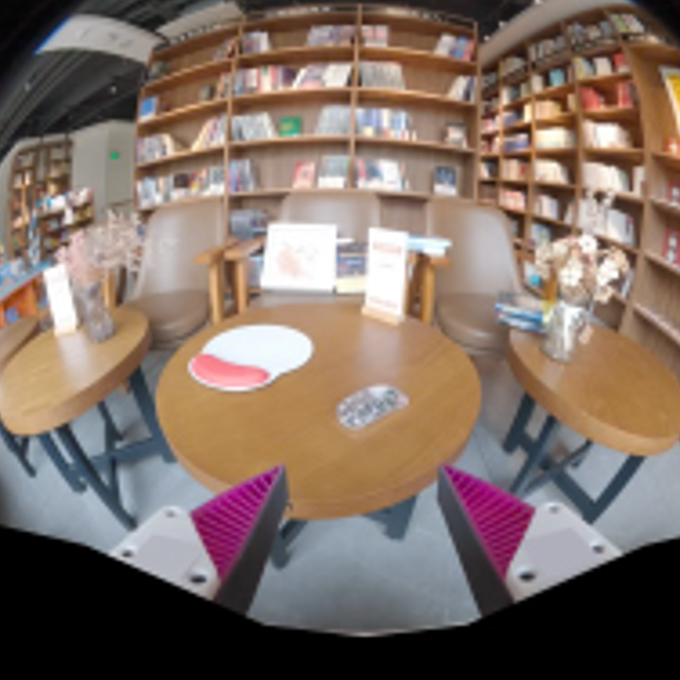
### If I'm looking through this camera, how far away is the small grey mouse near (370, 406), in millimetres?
Around 461 millimetres.

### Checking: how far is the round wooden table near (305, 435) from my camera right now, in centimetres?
Around 43 centimetres.

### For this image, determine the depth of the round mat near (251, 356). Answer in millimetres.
Around 611 millimetres.

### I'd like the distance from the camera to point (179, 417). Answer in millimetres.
Around 444 millimetres.

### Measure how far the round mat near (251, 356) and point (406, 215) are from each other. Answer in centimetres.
Around 216 centimetres.

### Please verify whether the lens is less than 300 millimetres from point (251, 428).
No.

